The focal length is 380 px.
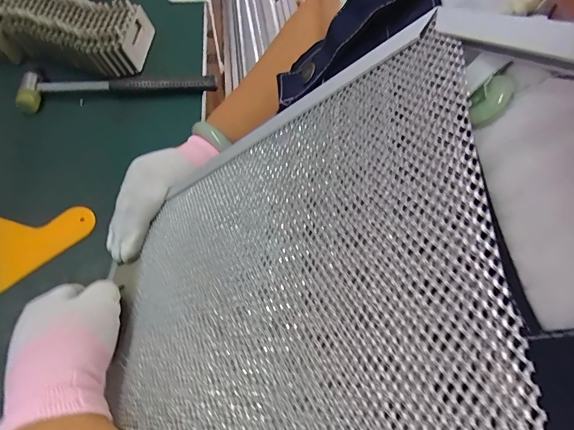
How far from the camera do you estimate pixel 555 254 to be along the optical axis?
0.110 metres

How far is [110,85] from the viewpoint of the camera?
1.512 ft

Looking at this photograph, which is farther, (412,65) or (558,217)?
(412,65)

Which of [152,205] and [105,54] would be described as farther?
[105,54]

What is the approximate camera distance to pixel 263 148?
9.85 inches

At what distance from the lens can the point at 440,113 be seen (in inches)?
5.98

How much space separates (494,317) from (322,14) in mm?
337

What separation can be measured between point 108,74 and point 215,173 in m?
0.291

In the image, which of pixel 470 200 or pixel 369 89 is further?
pixel 369 89

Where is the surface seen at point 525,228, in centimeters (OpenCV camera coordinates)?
(7.5, 0.4, 11.9)

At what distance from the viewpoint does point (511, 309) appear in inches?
4.46

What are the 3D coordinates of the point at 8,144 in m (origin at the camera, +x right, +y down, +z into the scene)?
(-0.350, -0.089, 0.472)

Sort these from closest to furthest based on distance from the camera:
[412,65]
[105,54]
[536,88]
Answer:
[536,88] → [412,65] → [105,54]

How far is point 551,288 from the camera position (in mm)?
109

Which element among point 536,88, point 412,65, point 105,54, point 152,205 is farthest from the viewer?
point 105,54

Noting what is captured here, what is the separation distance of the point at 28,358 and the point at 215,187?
0.162 m

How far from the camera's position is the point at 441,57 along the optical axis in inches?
6.43

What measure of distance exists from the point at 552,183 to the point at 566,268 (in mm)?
27

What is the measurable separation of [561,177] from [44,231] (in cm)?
42.5

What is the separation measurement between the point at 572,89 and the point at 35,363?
0.296 metres

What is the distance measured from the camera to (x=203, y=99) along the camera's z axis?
1.569 ft

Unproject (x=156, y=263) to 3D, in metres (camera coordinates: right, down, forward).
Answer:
(-0.113, 0.042, 0.327)

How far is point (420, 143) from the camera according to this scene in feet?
0.506
